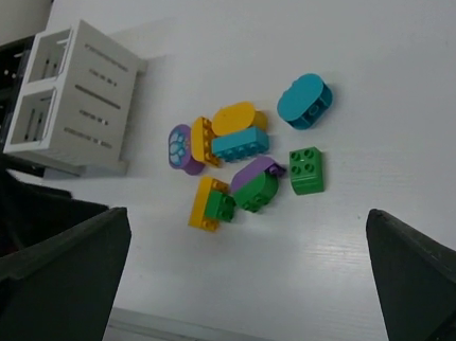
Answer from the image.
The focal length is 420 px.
Identify the smaller object in real life: the white container at column 68, row 123 or the green brick at column 307, row 173. Answer: The green brick.
For the purple round brick at column 181, row 160, the stationary target, which direction must the green brick at column 307, row 173 be moved horizontally in the image? Answer: Left.
Does the white container at column 68, row 123 have to move left or right to be centred horizontally in the picture? Answer: Right.
